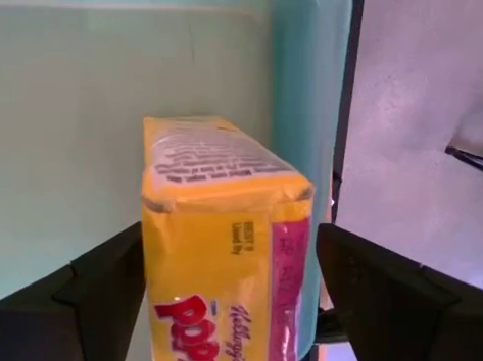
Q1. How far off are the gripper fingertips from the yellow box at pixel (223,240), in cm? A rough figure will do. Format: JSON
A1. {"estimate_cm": 4}

